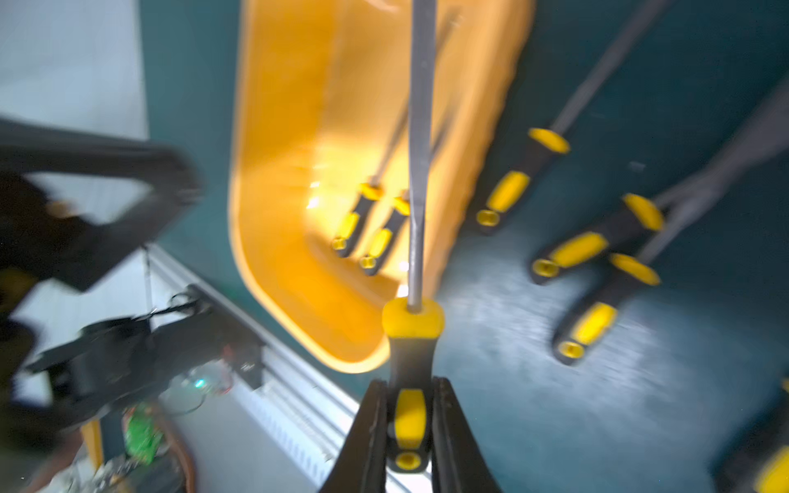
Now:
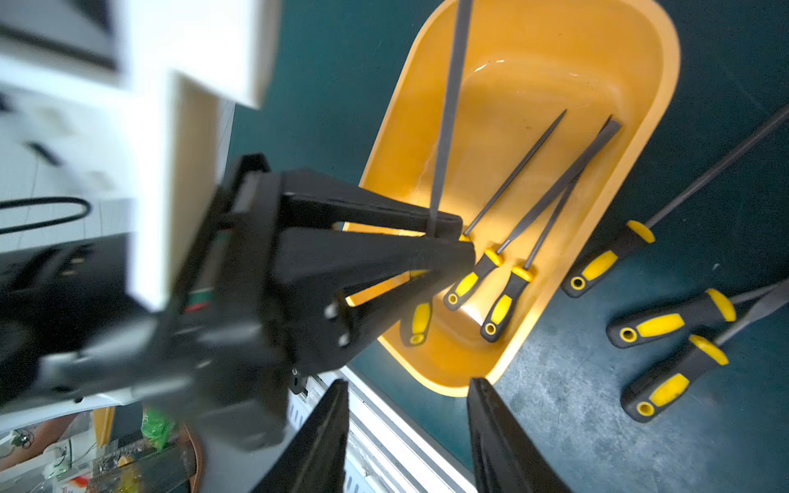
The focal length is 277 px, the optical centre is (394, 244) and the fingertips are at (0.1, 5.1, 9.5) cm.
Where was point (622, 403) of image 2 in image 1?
[552, 346]
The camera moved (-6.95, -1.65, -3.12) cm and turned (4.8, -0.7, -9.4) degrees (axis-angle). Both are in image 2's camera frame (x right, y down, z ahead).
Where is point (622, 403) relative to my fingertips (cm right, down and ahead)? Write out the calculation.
Match in image 1: (552, 346)
Lens distortion: small
Without the rotation = (552, 346) rotated by (-4.8, 0.7, 9.4) degrees = (541, 400)
Shift in x = 541 - 622 = -81 px
Pixels from centre = 541 - 394 = 147 px
Depth = (focal length × move right - pixels from centre × move ahead) / shift = (277 × (-6.95) - 147 × (-3.12)) / (-81) = (-1925.15 - (-458.64)) / (-81) = -1466.51 / (-81) = 18.1 cm
Right of the camera ≈ 14.9 cm
Down from the camera ≈ 9.7 cm
Offset = (right, down, depth) - fingertips = (14.9, 9.7, 18.1) - (0.1, 5.1, 9.5) = (14.8, 4.6, 8.6) cm
Would the fingertips close on that exact spot? no
